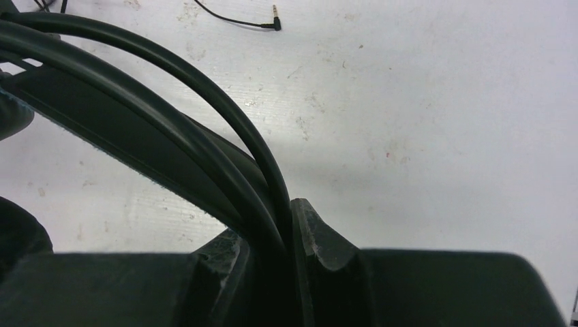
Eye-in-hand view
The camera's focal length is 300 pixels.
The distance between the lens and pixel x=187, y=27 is 346 mm.
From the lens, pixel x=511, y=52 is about 343 mm away.
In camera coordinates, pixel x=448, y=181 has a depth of 355 mm.
